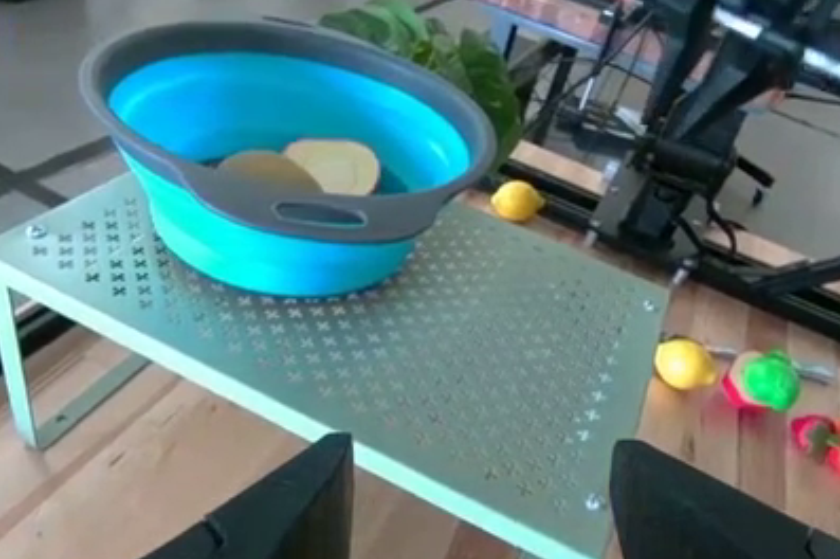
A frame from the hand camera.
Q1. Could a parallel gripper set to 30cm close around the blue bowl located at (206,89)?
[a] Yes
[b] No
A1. [a] Yes

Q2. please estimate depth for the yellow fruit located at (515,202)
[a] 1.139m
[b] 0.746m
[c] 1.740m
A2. [b] 0.746m

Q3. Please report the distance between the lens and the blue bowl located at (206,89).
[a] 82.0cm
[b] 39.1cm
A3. [b] 39.1cm

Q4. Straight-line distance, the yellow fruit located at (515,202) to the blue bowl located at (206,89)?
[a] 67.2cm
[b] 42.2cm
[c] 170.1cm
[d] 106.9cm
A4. [b] 42.2cm

